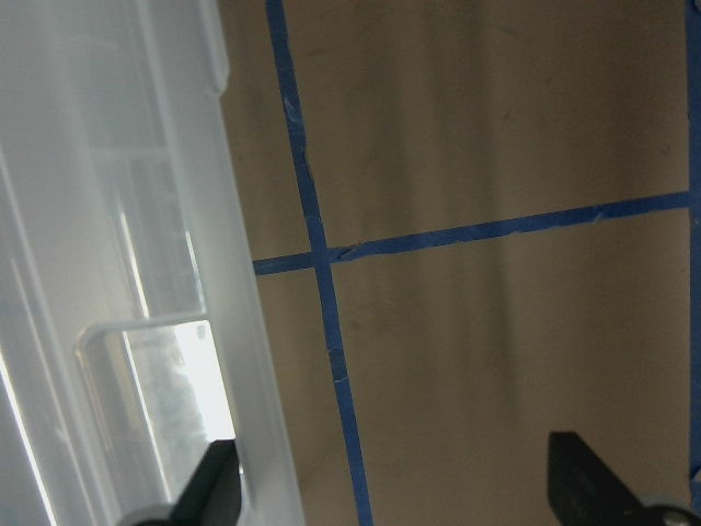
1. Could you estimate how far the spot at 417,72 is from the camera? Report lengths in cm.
29.6
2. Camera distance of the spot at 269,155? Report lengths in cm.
30.6
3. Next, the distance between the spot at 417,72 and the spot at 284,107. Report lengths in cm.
8.1
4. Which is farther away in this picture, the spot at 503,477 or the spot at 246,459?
spot at 503,477
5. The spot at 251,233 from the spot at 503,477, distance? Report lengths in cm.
24.4
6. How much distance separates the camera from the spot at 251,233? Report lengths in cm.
31.6
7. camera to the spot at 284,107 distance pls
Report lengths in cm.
29.9
